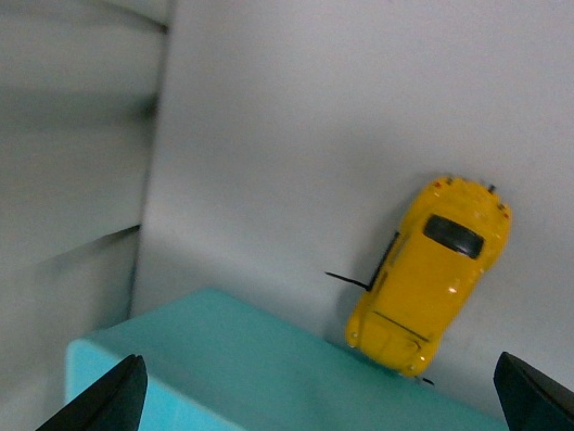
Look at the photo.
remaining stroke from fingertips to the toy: 8.4 cm
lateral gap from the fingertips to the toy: right: 5.8 cm
